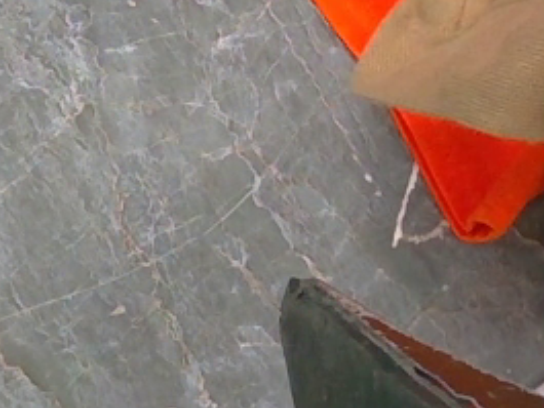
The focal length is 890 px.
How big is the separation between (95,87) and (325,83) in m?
0.092

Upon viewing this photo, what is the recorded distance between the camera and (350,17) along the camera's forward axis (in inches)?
14.54

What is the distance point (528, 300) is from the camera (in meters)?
0.371

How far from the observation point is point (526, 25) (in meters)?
0.224

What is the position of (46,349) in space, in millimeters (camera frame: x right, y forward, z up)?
(-80, 306, -52)

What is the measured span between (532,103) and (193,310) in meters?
0.151

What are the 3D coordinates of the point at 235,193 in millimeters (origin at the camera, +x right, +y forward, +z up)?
(-15, 342, 4)

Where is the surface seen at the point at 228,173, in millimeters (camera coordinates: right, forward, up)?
(-18, 343, 12)

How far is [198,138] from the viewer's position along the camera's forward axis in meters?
0.342

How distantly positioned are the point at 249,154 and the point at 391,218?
2.35 inches

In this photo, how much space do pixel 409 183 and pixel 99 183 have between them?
122 millimetres

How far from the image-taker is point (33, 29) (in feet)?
1.084

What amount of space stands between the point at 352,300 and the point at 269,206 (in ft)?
0.152

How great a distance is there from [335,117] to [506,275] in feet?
0.291

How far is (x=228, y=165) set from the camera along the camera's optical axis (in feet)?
1.128

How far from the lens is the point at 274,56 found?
360mm

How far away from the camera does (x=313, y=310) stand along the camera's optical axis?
5.40 inches

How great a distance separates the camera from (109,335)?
1.033 feet
